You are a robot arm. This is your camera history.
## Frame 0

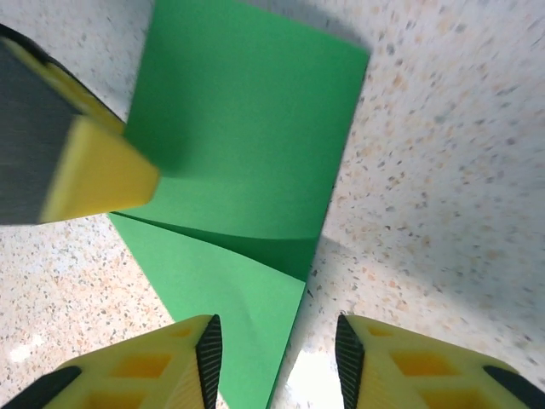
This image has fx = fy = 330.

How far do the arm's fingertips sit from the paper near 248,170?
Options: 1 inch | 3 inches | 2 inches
3 inches
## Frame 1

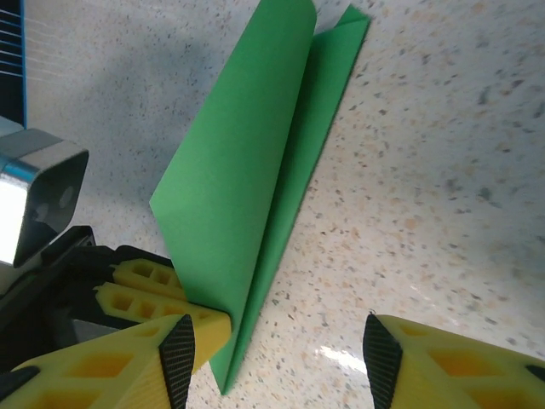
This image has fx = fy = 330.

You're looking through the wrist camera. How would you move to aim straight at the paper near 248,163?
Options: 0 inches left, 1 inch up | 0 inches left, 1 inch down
0 inches left, 1 inch up
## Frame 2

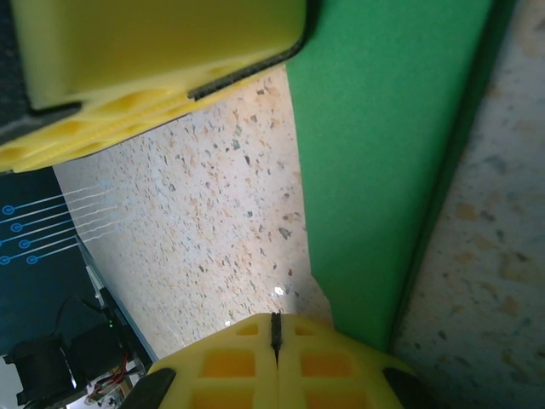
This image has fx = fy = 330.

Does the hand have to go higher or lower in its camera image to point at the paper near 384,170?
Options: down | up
up
